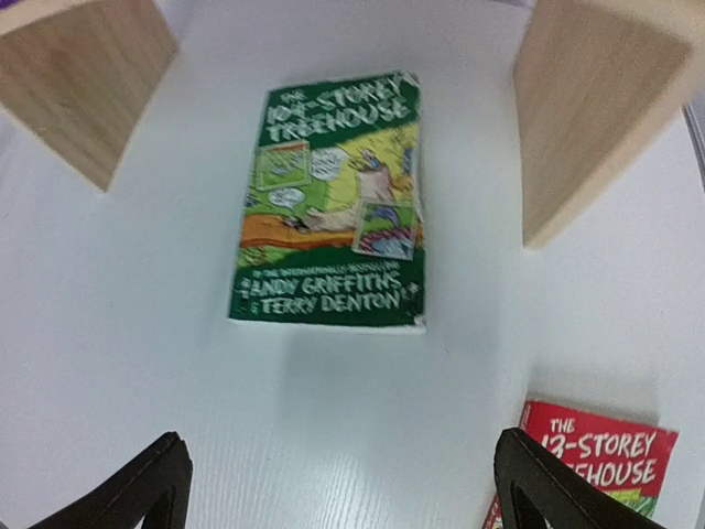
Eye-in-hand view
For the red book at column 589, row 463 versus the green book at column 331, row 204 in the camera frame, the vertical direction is down.
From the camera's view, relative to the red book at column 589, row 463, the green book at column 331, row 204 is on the left.
